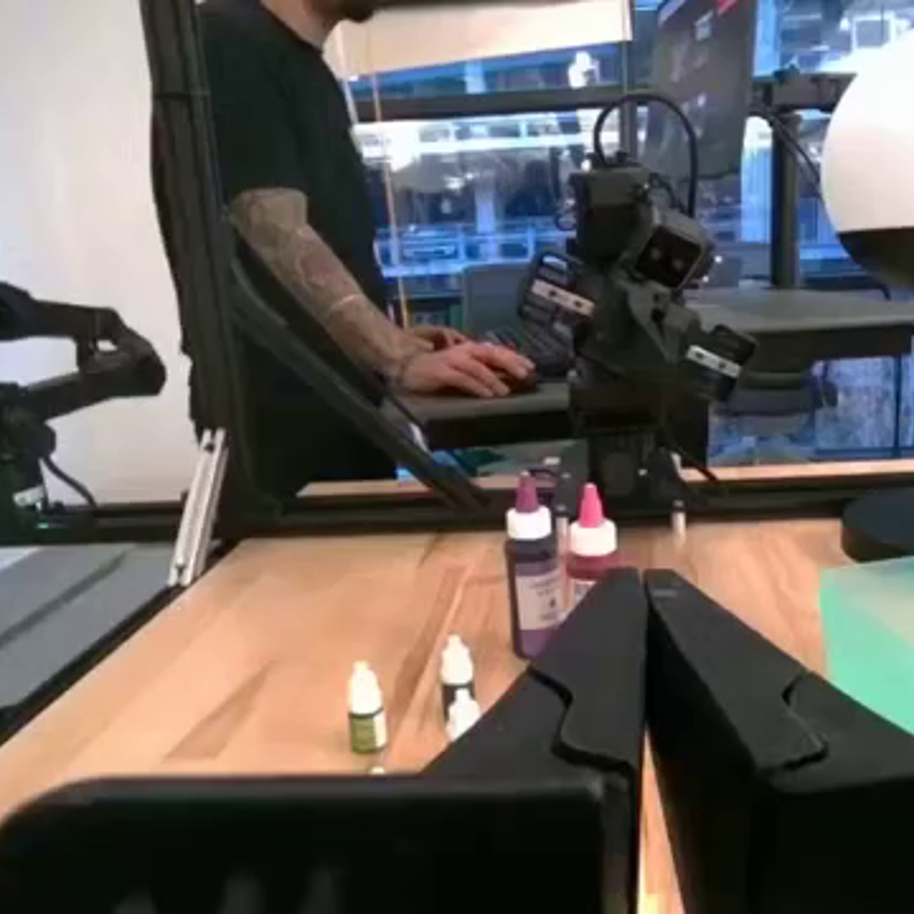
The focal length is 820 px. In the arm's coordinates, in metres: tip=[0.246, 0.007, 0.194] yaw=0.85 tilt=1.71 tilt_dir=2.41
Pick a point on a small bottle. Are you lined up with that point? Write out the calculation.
Small bottle: pixel (366, 712)
Spot straight below the gripper: below the image
Gap right in the image ≈ -0.124 m
Gap up in the image ≈ 0.291 m
Image right, in the arm's axes = (cos(yaw), sin(yaw)) = (cos(0.85), sin(0.85)) = (0.660, 0.751)
Image up, in the arm's axes = (-sin(yaw), cos(yaw)) = (-0.751, 0.660)
Move = gap right × image right + gap up × image up = -0.124 × (0.660, 0.751) + 0.291 × (-0.751, 0.660) = (-0.300, 0.099) m
Goal = tip + move = (0.246, 0.007) + (-0.300, 0.099) = (-0.054, 0.106) m
Distance to move = √((-0.300)² + 0.099²) = 0.316 m
Lined up (within 0.02 m)? 0.316 ≥ 0.02, so no
